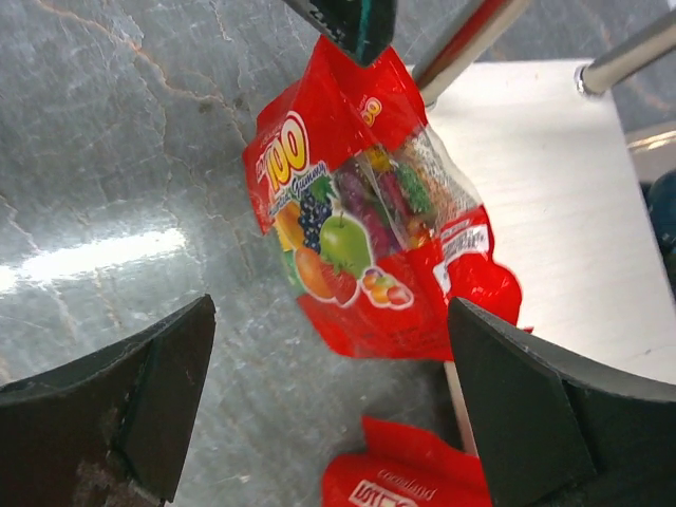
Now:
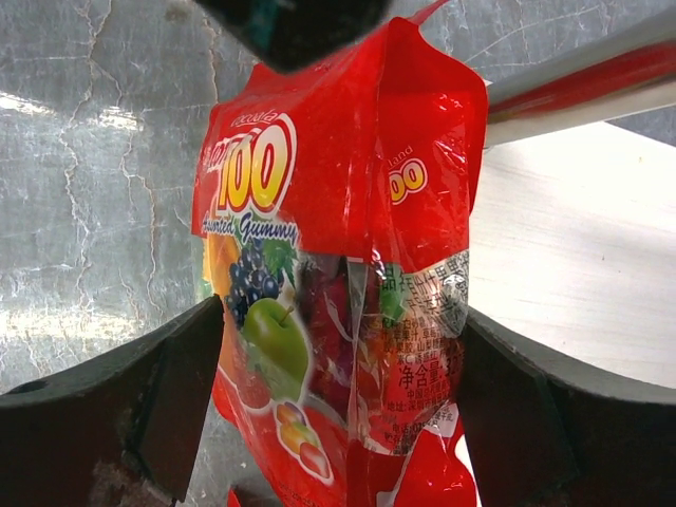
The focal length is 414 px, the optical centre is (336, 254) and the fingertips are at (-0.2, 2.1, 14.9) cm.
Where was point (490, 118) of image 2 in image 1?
[425, 80]
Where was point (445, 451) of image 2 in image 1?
[487, 260]
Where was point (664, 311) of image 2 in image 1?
[605, 166]
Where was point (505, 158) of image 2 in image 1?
[448, 106]
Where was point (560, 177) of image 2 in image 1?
[488, 105]
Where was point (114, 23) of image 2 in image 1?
[171, 126]
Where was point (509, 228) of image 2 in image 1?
[471, 148]
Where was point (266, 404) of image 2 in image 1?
[356, 287]
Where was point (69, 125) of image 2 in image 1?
[165, 198]
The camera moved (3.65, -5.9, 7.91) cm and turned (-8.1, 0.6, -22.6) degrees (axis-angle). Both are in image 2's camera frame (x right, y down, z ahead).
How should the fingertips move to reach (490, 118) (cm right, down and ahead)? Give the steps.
Match in image 1: (425, 80)
Lens distortion: small
With the camera's turn undone = (425, 80) rotated by (8.1, -0.6, 22.6) degrees = (502, 60)
Disparity in y = 60 − 118 = -58 px
Pixels from centre = 60 − 254 = -194 px
Depth = (focal length × move down − pixels from centre × move ahead) / disparity = (414 × (-5.9) − (-194) × 7.91) / (-58) = (-2442.6 − (-1534.54)) / (-58) = -908.06 / (-58) = 15.7 cm
Right of the camera = (x − centre x) × depth / focal length = (490 − 336) × 15.7 / 414 = 5.8 cm
Down from the camera = (y − centre y) × depth / focal length = (118 − 254) × 15.7 / 414 = -5.2 cm
Offset = (right, down, depth) − fingertips = (5.8, -5.2, 15.7) − (-0.2, 2.1, 14.9) = (6.0, -7.3, 0.8) cm
Between the fingers? no
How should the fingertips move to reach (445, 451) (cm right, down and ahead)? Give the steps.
Match in image 1: (487, 260)
Lens distortion: small
With the camera's turn undone = (487, 260) rotated by (8.1, -0.6, 22.6) degrees = (479, 259)
Disparity in y = 259 − 451 = -192 px
Pixels from centre = 259 − 254 = 5 px
Depth = (focal length × move down − pixels from centre × move ahead) / disparity = (414 × (-5.9) − 5 × 7.91) / (-192) = (-2442.6 − 39.55) / (-192) = -2482.15 / (-192) = 12.9 cm
Right of the camera = (x − centre x) × depth / focal length = (445 − 336) × 12.9 / 414 = 3.4 cm
Down from the camera = (y − centre y) × depth / focal length = (451 − 254) × 12.9 / 414 = 6.1 cm
Offset = (right, down, depth) − fingertips = (3.4, 6.1, 12.9) − (-0.2, 2.1, 14.9) = (3.6, 4.0, -2.0) cm
Between the fingers? maybe
